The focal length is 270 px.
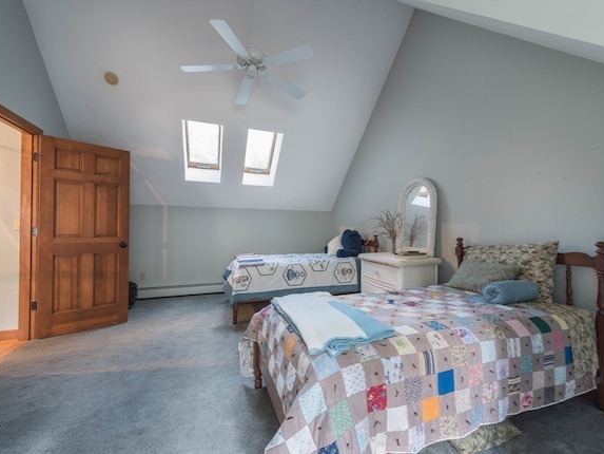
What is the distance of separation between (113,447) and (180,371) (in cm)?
78

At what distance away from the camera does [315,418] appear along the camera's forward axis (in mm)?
985

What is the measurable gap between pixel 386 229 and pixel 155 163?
3.50 meters

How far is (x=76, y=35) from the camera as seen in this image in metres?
2.99

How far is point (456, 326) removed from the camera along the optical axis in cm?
138

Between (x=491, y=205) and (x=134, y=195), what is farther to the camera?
(x=134, y=195)

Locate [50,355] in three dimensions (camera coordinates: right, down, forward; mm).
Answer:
(-2255, 1150, 2558)

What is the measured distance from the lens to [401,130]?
3.54 metres

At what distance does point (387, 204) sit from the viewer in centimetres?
377

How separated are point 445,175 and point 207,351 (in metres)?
2.99

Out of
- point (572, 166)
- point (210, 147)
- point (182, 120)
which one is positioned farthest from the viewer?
point (210, 147)

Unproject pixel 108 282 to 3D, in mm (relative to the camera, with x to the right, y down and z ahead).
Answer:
(-2279, 653, 3331)

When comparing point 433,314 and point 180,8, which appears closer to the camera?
point 433,314

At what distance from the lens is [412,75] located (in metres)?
3.34

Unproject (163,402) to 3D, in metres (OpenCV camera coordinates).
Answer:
(-0.91, 1.16, 1.85)

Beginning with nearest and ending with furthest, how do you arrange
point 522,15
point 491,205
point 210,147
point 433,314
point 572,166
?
point 522,15 < point 433,314 < point 572,166 < point 491,205 < point 210,147

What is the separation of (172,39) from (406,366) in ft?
12.4

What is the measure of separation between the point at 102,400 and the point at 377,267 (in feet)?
8.41

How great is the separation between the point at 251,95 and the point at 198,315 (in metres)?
3.01

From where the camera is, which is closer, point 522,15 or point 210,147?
point 522,15

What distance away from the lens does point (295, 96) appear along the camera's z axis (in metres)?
2.94

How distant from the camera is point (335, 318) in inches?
54.2

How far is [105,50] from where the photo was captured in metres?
3.11
